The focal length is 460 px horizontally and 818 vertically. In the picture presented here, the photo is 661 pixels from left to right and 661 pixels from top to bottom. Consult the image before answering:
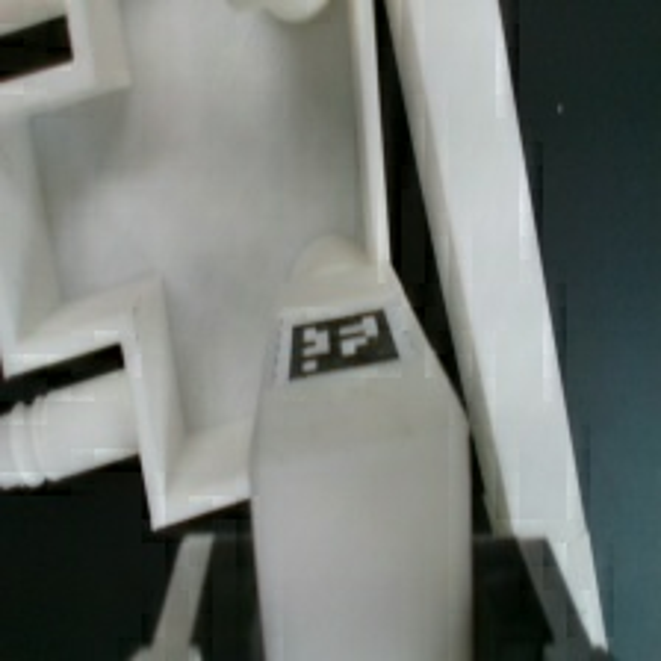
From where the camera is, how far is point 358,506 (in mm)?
65

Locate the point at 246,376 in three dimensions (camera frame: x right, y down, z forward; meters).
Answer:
(-0.029, 0.009, 0.152)

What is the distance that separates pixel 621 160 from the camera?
0.150 meters

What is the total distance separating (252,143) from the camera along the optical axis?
14.1cm

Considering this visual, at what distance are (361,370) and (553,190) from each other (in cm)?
10.5

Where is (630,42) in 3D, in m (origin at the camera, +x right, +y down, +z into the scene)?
(0.092, -0.049, 0.145)

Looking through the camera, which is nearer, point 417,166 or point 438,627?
point 438,627

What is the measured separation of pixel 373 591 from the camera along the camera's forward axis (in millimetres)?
67

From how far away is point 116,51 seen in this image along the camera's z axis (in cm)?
12.8

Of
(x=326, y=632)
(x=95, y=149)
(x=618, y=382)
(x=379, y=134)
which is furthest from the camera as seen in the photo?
(x=618, y=382)

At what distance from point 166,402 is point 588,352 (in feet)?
0.454

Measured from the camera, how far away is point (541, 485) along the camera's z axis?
13.4 centimetres

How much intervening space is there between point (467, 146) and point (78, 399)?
0.117m

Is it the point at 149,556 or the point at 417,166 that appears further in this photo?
the point at 149,556

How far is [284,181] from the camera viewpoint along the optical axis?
143 mm

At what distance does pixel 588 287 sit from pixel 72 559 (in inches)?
7.21

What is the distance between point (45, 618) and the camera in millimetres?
165

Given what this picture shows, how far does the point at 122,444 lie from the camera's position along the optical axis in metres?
0.139

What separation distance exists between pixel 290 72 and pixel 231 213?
0.030 meters

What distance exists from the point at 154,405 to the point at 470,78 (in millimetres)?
97

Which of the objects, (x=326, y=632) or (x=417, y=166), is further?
(x=417, y=166)

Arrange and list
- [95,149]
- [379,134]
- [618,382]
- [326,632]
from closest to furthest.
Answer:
[326,632], [379,134], [95,149], [618,382]

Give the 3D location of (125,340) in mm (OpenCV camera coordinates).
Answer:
(-55, 2, 122)
